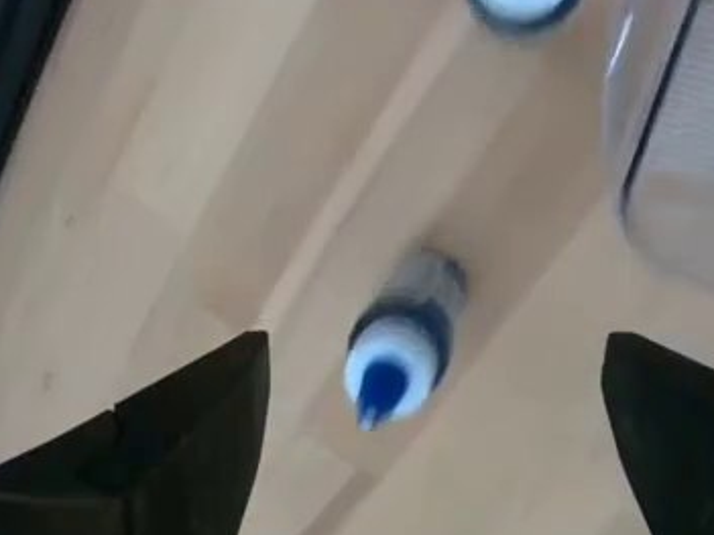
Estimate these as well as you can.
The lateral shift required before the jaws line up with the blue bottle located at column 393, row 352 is 0.1cm to the left.
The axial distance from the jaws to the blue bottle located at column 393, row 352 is 8.1cm.
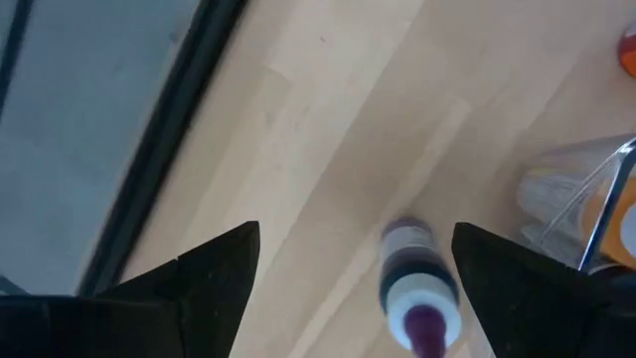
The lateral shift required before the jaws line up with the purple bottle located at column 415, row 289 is 2.7cm to the right.
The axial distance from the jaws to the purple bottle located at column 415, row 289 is 0.8cm.
